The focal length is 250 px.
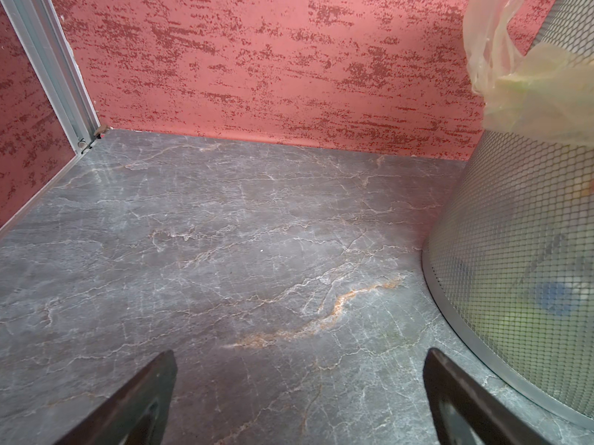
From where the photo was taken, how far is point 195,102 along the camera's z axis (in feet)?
1.298

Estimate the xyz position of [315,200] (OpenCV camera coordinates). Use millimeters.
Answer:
(25, -27, 327)

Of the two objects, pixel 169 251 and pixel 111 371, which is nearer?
pixel 111 371

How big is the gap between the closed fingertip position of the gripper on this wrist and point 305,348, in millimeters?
111

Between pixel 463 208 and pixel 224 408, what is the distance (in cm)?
23.5

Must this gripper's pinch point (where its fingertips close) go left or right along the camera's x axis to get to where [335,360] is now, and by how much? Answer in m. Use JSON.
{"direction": "right", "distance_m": 0.029}

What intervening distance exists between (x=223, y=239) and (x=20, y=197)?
0.283 meters

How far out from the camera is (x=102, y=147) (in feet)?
1.133

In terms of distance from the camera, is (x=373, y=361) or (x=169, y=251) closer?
(x=373, y=361)

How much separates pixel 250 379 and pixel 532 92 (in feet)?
0.771

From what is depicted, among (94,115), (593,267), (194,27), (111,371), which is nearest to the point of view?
(593,267)

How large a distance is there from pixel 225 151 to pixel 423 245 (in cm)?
29.6

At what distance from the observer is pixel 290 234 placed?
278 mm

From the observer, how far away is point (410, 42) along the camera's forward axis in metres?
0.355

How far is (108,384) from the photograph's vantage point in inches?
6.51

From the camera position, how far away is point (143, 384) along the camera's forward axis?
3.02 inches

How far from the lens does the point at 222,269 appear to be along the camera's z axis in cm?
23.7

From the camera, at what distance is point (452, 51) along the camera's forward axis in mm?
365

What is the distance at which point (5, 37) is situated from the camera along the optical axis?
0.943 ft

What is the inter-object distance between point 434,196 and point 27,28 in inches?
22.02

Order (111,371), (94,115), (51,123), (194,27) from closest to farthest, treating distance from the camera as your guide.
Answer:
(111,371), (194,27), (51,123), (94,115)

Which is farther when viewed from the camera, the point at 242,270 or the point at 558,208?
the point at 242,270

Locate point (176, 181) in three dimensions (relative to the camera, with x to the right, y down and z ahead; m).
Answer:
(-0.151, -0.049, 0.317)

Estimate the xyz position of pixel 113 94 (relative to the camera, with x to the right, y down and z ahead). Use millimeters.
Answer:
(-279, -182, 381)

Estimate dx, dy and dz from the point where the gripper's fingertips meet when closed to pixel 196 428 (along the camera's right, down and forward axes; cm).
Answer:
(-6.2, 6.8, 6.1)

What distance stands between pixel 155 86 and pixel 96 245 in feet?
0.831

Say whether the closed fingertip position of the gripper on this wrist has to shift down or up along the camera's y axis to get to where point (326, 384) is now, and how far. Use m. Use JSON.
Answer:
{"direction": "down", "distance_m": 0.059}
